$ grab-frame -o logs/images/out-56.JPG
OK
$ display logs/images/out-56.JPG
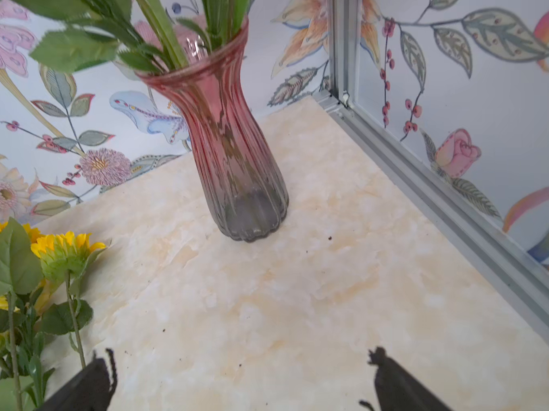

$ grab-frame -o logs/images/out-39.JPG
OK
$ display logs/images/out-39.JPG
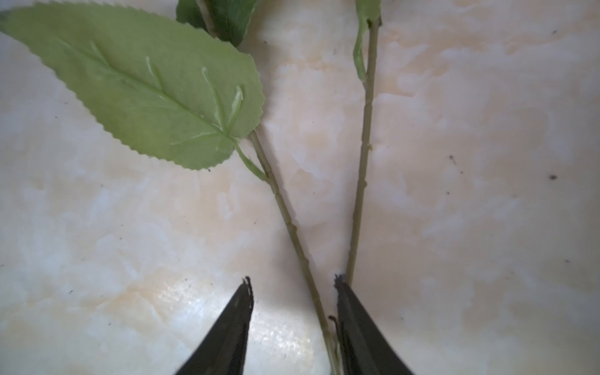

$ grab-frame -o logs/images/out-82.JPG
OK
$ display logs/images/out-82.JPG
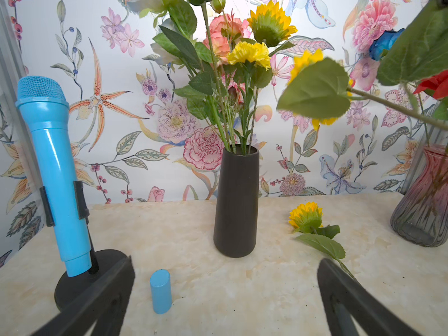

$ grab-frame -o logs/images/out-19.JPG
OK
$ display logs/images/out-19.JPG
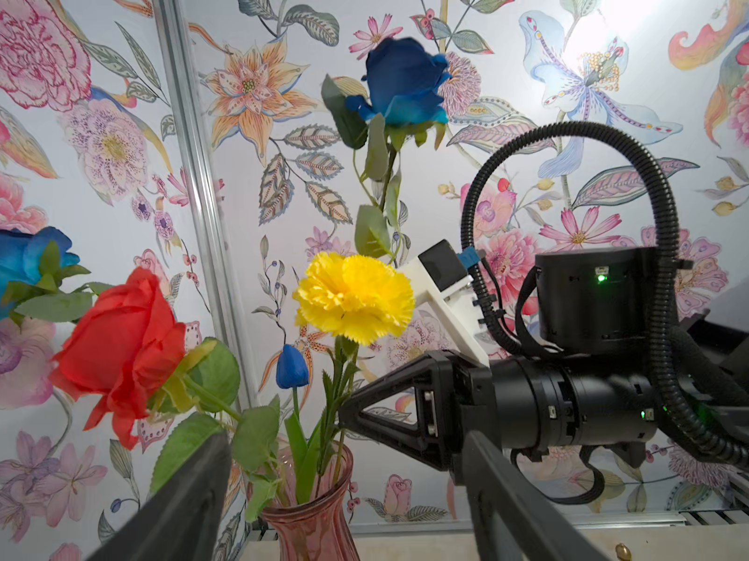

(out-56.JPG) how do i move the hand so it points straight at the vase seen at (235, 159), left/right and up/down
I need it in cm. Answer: left by 0.8, up by 2.2
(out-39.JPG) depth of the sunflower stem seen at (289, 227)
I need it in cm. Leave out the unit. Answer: 11.4
